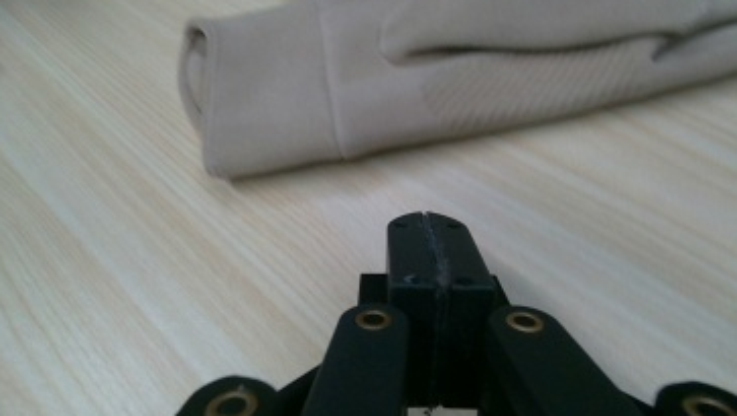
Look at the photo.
Which is farther from the spot the photo was taken from, the spot at 595,410 or the spot at 157,244? Format: JSON
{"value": "spot at 157,244"}
Is the spot at 139,372 farther from the camera than the spot at 55,112? Format: JSON
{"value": false}
Guess how far the spot at 240,143 is from the lens. I need it in mm. Format: JSON
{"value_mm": 158}
At what distance from the camera does the spot at 455,295 appear, in mm? Format: JSON
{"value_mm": 73}
